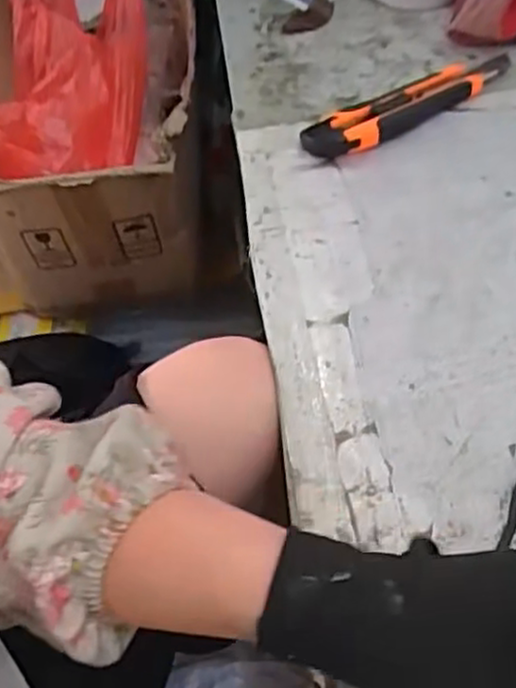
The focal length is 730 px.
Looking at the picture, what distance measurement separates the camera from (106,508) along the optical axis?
29.0cm

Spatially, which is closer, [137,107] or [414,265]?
[414,265]

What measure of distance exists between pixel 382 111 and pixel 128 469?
34.5cm

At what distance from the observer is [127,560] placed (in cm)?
28.9

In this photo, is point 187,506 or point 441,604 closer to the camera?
point 441,604

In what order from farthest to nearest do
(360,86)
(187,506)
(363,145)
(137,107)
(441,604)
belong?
(137,107)
(360,86)
(363,145)
(187,506)
(441,604)

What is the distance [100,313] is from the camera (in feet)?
2.961

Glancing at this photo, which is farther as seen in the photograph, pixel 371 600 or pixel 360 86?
pixel 360 86

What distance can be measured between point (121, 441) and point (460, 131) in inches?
14.16

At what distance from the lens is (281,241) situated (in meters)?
0.470

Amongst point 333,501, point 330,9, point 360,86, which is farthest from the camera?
point 330,9

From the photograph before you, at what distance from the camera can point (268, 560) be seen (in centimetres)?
28.3

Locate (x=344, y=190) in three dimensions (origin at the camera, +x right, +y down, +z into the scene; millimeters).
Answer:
(59, -104, 502)

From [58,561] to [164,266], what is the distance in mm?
566

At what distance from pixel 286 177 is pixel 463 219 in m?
0.124

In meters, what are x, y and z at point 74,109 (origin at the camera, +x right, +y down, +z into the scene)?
(-0.197, -0.251, 0.798)

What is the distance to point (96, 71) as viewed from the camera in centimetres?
81.9

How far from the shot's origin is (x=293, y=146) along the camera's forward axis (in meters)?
0.532

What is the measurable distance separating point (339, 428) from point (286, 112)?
0.946ft

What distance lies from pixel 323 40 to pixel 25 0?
0.410 metres

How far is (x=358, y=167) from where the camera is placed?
1.698 feet

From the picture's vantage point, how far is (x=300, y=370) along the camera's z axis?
15.90 inches

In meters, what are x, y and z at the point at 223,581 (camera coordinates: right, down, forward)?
(-0.014, 0.094, 0.285)
